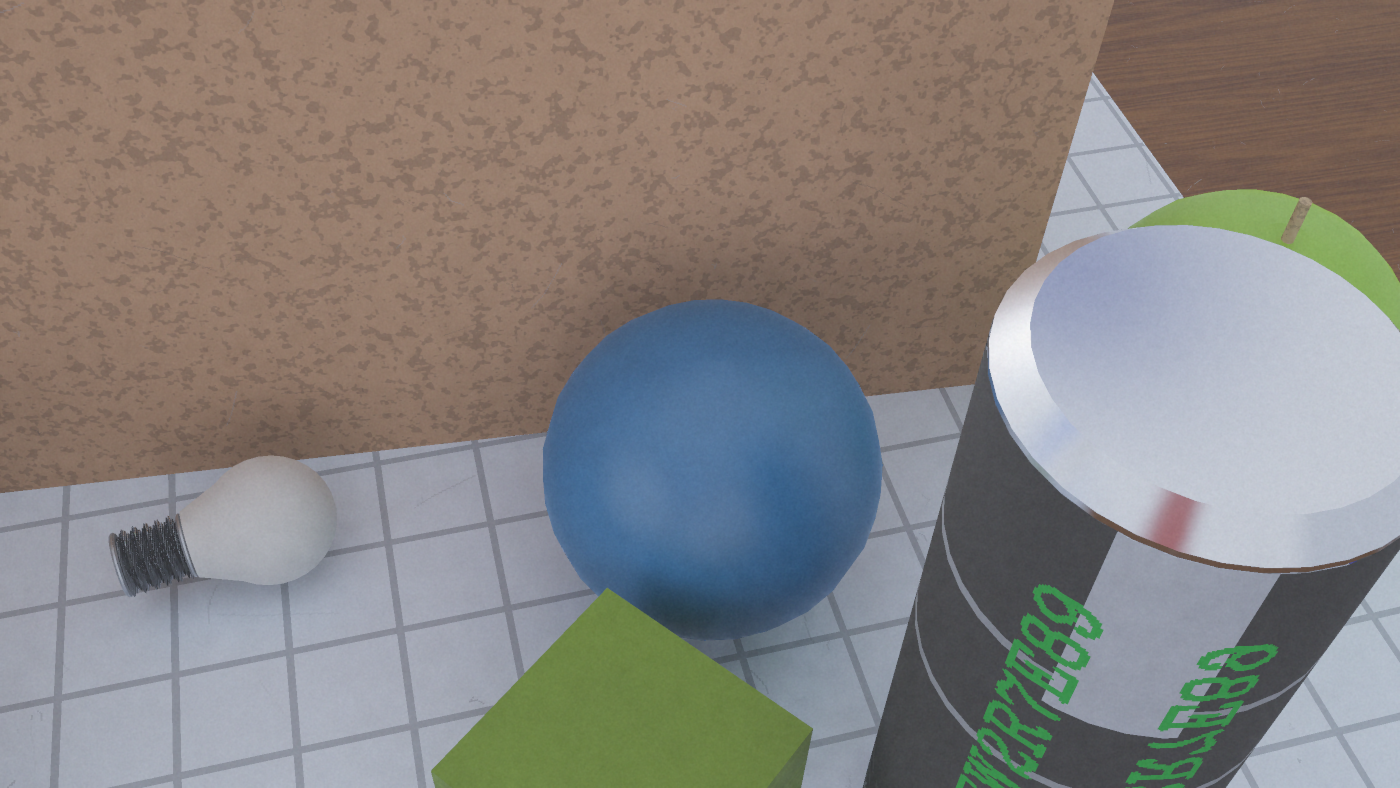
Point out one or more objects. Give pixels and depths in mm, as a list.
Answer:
- ball (713, 468): 241 mm

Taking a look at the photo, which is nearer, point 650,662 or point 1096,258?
point 1096,258

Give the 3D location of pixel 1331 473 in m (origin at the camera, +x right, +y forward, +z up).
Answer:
(0.068, 0.149, -0.009)

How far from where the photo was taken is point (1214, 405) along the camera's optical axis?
15.5cm

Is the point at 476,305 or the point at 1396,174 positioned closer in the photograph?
the point at 476,305

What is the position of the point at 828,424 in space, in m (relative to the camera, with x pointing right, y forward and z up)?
(0.023, 0.250, -0.005)

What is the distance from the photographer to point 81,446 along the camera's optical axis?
0.298 metres

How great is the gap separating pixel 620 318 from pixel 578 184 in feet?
0.128

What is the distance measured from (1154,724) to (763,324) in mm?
111

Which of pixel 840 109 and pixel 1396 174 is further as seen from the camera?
pixel 1396 174

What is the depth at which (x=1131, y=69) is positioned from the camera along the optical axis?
1.830 metres

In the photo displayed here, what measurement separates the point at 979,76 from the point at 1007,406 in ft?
0.406

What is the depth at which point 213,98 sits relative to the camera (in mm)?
239

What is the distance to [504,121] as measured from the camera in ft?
0.831

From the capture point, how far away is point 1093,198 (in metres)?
0.383

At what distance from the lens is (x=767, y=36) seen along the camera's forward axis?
24.9 cm

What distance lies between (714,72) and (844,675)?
0.123 metres

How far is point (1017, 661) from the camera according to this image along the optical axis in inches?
6.94
